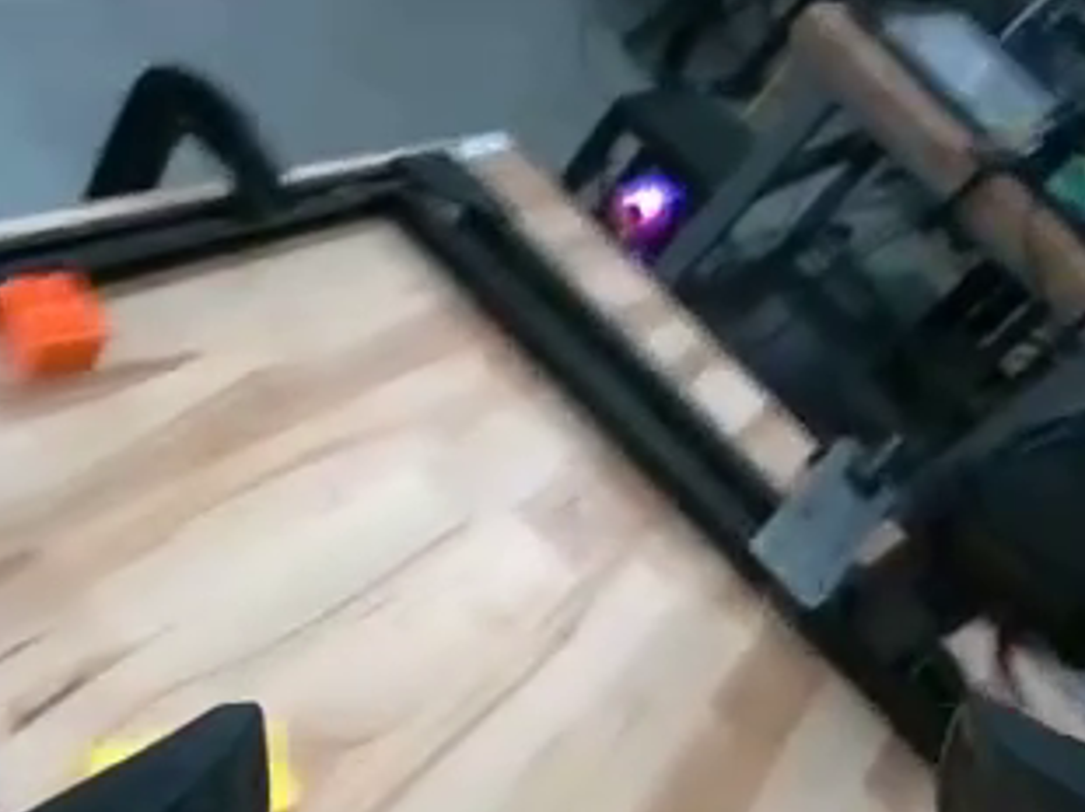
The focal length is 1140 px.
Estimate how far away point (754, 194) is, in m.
1.96
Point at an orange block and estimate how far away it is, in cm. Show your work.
Position in the image: (50, 323)
Edges: (49, 274), (49, 376)
Size in pixels = 376 - 274 = 102 px
True size ≈ 4.1 cm
Distance = focal length × true size / size in pixels = 1140 × 4.1 / 102 = 45.8 cm
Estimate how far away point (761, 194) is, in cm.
197.0
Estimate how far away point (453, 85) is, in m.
3.10
